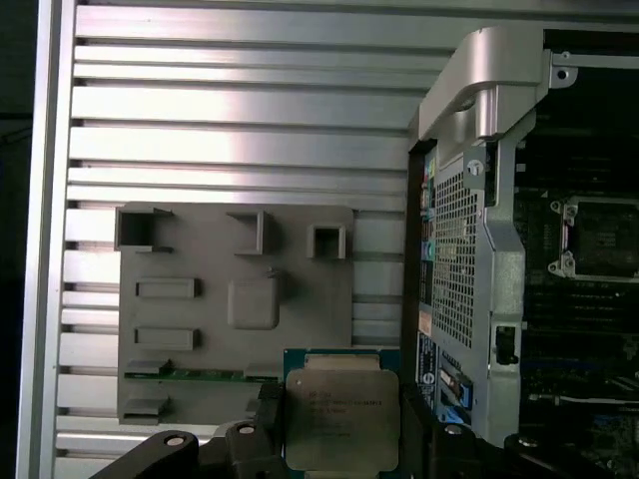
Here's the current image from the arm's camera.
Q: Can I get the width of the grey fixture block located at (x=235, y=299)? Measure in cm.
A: 3.0 centimeters.
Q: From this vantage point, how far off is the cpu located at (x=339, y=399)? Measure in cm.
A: 14.8 centimeters.
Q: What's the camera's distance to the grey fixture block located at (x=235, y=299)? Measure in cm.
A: 23.0 centimeters.
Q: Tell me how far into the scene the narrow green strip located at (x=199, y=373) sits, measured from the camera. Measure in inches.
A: 14.2 inches.
